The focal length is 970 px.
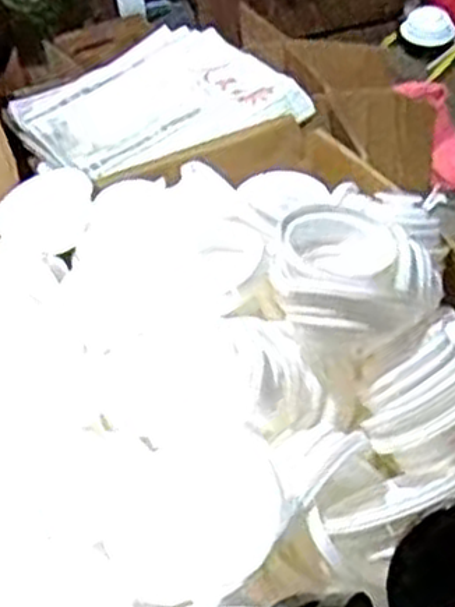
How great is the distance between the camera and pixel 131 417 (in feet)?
1.981

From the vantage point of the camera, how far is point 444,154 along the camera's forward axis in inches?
49.40

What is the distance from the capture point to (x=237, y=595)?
52.2cm

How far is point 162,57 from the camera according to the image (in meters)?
1.160

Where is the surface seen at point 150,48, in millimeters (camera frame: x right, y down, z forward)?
(-95, -314, 1179)

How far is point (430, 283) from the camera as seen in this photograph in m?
0.638

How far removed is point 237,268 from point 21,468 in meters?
0.188

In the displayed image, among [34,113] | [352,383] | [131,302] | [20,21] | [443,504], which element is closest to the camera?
[443,504]

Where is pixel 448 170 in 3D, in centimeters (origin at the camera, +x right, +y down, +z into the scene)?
(29.1, -17.4, 125.5)

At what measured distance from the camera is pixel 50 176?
77.8 cm

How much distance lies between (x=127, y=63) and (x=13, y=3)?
371mm

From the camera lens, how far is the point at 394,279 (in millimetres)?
624

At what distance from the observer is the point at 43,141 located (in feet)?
3.510

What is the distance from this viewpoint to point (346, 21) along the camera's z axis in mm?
1496

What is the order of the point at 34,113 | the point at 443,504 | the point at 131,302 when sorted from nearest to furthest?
the point at 443,504, the point at 131,302, the point at 34,113

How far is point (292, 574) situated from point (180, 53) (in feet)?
2.541

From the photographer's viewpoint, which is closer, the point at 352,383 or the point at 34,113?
the point at 352,383

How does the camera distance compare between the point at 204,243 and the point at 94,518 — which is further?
the point at 204,243

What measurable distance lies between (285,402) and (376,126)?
686 mm

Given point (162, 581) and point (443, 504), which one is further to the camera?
point (162, 581)

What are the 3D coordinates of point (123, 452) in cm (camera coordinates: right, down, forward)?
(-6.3, 9.0, 59.4)

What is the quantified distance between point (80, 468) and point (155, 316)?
0.115 meters

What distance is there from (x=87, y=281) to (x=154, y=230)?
0.067 m
